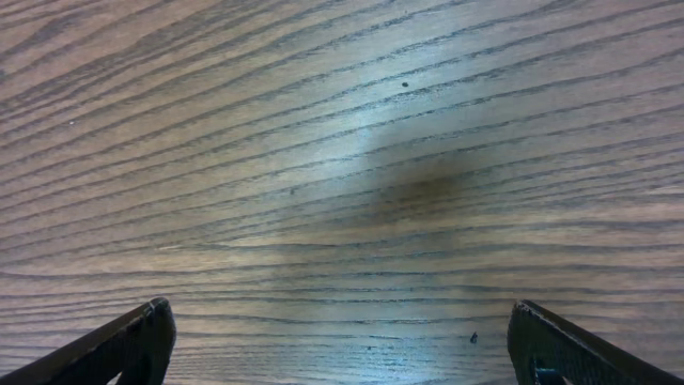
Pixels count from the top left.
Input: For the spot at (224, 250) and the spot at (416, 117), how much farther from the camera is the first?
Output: 0.023 m
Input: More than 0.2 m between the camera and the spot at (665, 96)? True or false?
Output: False
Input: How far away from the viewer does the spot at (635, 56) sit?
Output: 0.124 m
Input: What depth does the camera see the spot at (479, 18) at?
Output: 0.132 m
